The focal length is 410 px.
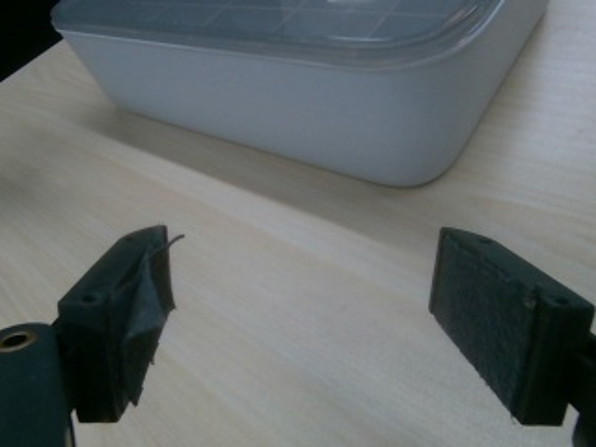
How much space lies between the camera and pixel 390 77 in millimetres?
166

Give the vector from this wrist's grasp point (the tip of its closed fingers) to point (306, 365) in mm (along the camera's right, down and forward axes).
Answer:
(4, 55, 67)

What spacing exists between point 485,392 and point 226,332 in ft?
0.372

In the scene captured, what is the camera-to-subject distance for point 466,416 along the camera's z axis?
0.158 meters

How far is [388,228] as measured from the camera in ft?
0.705

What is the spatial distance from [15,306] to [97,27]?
18.7 cm

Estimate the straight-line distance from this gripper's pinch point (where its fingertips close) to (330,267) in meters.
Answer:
0.098

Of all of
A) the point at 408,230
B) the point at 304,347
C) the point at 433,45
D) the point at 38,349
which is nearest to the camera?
the point at 38,349

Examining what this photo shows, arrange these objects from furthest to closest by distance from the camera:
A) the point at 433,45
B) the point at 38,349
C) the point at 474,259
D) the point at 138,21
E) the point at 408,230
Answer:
the point at 138,21 > the point at 408,230 > the point at 433,45 > the point at 474,259 > the point at 38,349

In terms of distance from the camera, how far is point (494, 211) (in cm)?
20.9

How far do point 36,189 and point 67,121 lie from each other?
8.3 centimetres

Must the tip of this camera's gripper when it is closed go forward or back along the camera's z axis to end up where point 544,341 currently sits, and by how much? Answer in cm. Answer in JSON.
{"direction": "back", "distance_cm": 4.4}

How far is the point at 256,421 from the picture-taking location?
0.169 m

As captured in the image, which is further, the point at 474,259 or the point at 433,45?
the point at 433,45

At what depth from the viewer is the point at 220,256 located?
225 millimetres

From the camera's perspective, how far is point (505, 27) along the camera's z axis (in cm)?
20.8

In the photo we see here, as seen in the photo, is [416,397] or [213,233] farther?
[213,233]

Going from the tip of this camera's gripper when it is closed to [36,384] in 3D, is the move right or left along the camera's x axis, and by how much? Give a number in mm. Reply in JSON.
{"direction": "left", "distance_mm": 36}

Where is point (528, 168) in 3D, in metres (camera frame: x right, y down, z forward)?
(0.119, -0.029, 0.220)

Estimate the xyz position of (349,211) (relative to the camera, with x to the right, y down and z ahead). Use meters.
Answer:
(0.028, -0.007, 0.227)

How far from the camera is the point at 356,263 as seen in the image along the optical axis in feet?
0.676

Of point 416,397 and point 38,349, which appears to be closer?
point 38,349

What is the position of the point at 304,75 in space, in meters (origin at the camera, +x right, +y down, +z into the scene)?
(0.003, -0.069, 0.190)

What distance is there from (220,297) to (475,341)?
146mm

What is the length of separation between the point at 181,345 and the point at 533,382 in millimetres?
162

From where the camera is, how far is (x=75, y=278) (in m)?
0.236

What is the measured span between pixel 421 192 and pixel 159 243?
0.546 ft
